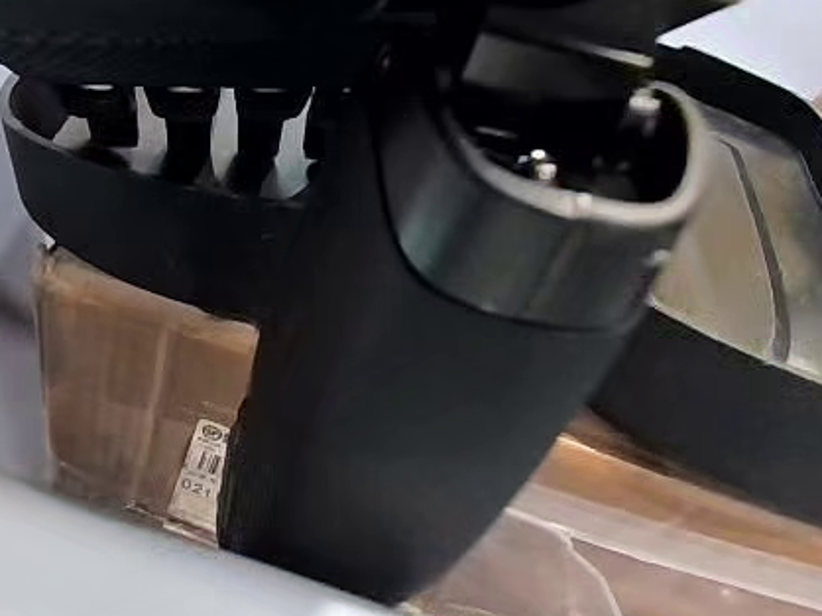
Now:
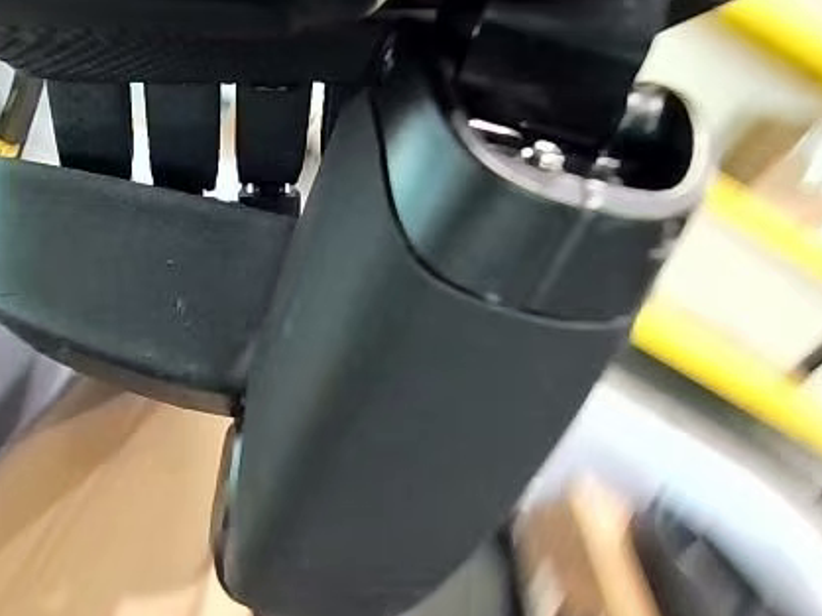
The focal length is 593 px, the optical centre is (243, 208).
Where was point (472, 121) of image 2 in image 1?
moved
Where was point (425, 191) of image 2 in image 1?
moved
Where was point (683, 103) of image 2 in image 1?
on the gripper
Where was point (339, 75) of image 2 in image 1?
on the gripper
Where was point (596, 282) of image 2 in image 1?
on the gripper
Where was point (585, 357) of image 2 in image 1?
on the gripper
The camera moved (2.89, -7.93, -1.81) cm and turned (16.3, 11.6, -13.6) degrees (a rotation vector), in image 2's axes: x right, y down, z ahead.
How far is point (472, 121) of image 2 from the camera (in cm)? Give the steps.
Match in image 1: it moved, so can't triangulate
Estimated depth ≈ 6.7 cm
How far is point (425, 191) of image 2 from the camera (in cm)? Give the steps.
Match in image 1: it moved, so can't triangulate
Estimated depth ≈ 6.4 cm
